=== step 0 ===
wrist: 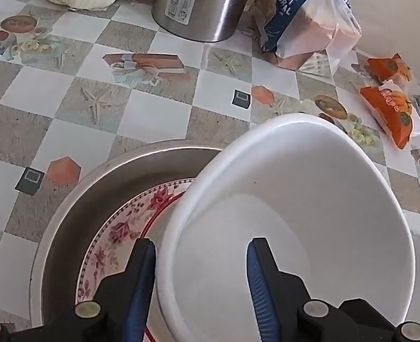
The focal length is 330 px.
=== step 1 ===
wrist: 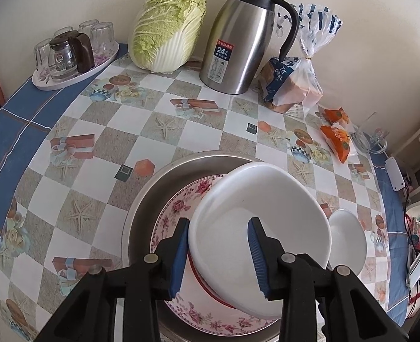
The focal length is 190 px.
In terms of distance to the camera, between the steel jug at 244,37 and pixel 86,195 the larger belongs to the steel jug at 244,37.
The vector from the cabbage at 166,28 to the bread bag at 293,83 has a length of 0.270 m.
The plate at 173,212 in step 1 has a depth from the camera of 0.193 m.
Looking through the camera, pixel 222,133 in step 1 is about 0.334 m away.
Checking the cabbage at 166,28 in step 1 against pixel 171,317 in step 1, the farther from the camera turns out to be the cabbage at 166,28 in step 1.
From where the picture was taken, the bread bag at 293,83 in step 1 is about 0.326 m away.
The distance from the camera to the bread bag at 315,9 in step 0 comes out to 0.354 m.
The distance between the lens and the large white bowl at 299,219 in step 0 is 0.160 m.
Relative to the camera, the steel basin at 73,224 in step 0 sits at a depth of 0.194 m.
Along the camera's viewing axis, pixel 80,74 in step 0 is 0.334 m out.
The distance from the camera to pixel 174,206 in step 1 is 0.192 m.
